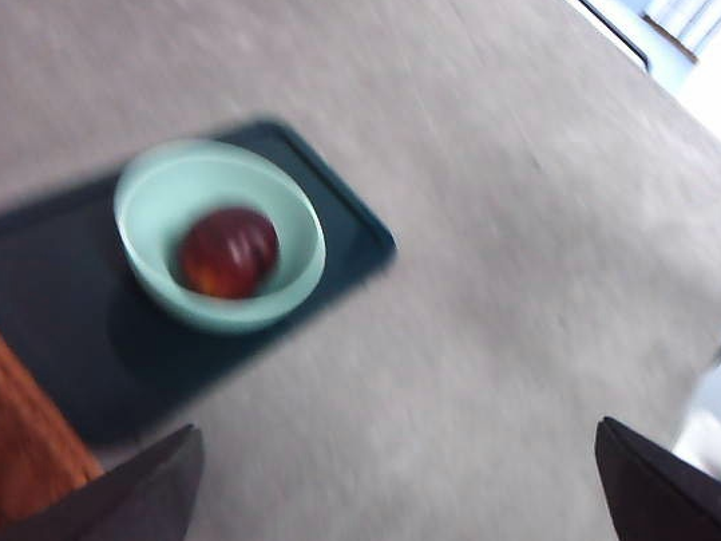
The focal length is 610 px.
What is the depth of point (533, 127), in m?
0.680
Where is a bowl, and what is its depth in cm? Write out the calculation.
Location: (151, 186)
Endpoints: (132, 268), (309, 200)
Span in pixels = sqrt((309 - 132)**2 + (268 - 200)**2) = 190 px
Real span ~ 12.3 cm
Distance = focal length * real span / span in pixels = 610 * 12.3 / 190 = 39.5 cm
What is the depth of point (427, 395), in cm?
43.4
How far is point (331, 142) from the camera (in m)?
0.536
